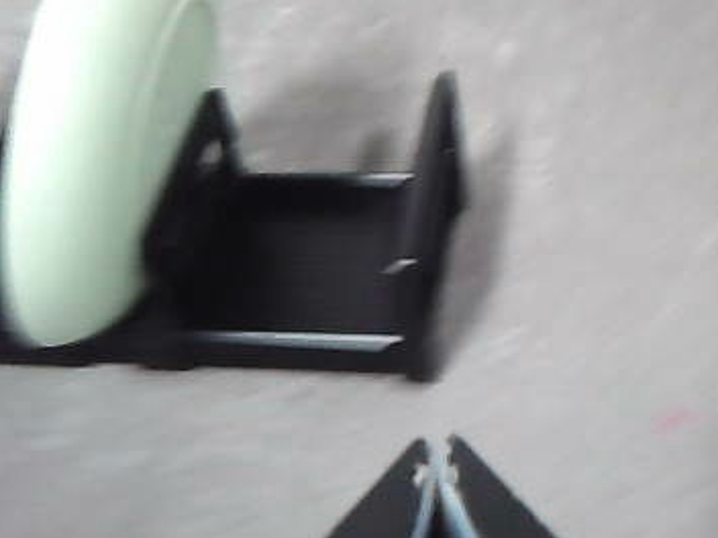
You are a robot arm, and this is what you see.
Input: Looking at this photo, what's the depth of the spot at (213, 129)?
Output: ~44 centimeters
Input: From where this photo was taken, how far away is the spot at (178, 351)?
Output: ~42 centimeters
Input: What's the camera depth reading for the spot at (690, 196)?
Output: ~45 centimeters
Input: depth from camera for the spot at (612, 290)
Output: ~42 centimeters
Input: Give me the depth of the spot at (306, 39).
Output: ~60 centimeters
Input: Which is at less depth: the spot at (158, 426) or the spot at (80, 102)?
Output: the spot at (80, 102)
